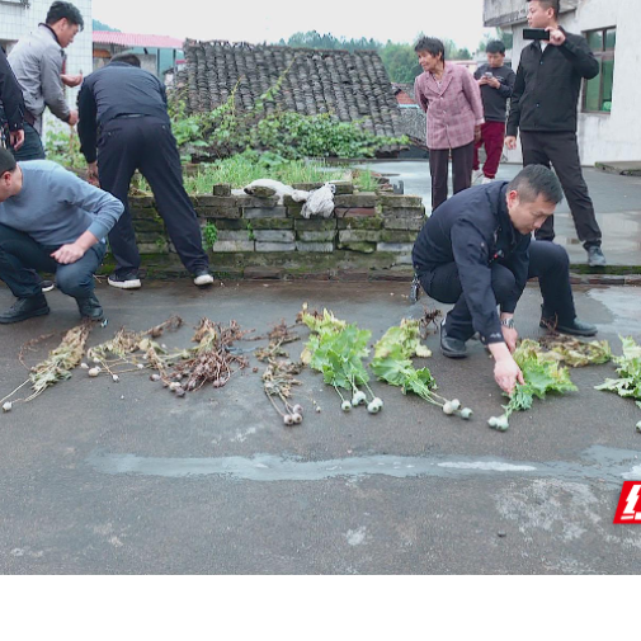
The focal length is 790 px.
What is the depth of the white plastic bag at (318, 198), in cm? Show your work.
Opposite edges: (325, 183), (325, 218)
Actual span: about 28.6 cm
Span in the image = 218 - 183 = 35 px
Depth = focal length * actual span / span in the image = 790 * 28.6 / 35 = 645.5 cm
